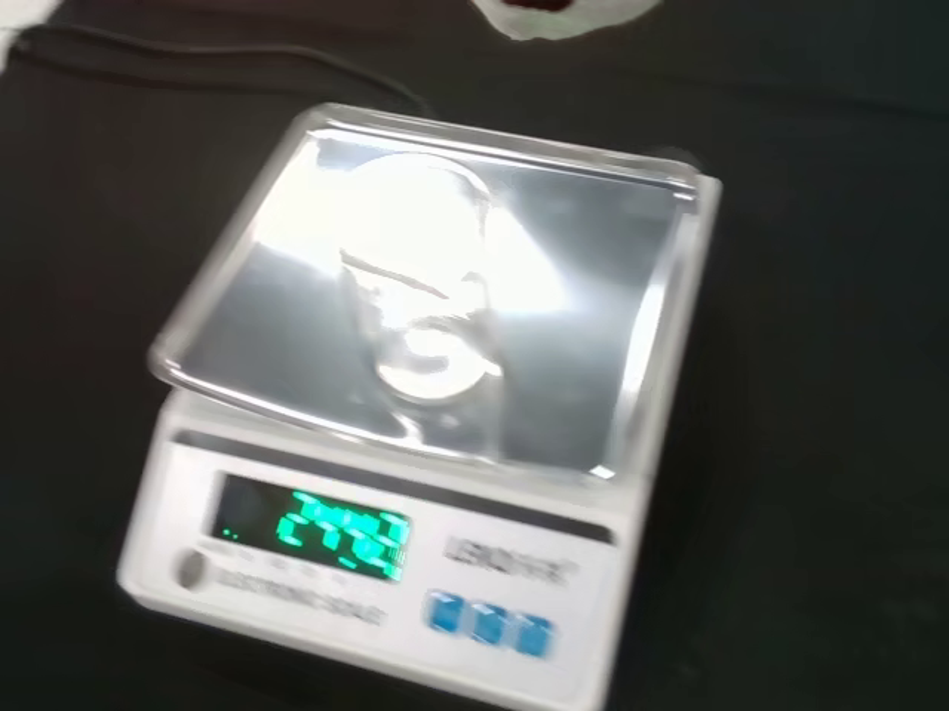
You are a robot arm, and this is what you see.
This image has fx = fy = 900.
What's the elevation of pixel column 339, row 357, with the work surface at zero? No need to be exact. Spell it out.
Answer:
seven centimetres
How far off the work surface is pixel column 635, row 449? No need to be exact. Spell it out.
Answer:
six centimetres
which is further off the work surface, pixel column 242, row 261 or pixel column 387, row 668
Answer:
pixel column 242, row 261
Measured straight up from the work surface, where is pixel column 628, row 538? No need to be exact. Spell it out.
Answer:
five centimetres
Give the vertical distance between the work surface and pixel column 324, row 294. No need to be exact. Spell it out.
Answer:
seven centimetres
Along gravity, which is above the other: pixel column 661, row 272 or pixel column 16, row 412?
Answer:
pixel column 661, row 272
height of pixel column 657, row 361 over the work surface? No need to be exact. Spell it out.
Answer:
seven centimetres
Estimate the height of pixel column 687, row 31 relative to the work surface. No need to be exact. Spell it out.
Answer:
zero centimetres
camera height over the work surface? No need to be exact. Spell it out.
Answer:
thirty-six centimetres
